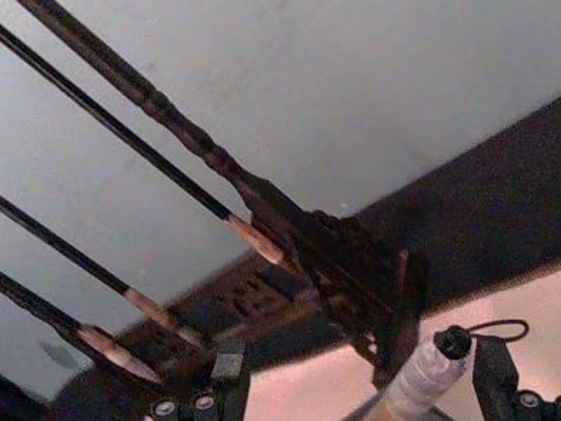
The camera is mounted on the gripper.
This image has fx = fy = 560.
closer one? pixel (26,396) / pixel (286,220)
Pixel (286,220).
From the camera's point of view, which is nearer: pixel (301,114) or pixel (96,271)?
Pixel (96,271).
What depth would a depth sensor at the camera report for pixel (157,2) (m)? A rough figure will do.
Around 0.43m.
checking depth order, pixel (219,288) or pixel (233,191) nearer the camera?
Pixel (219,288).
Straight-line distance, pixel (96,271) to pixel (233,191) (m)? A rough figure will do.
Around 0.20m.
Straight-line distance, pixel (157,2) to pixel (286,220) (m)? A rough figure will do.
Around 0.23m.
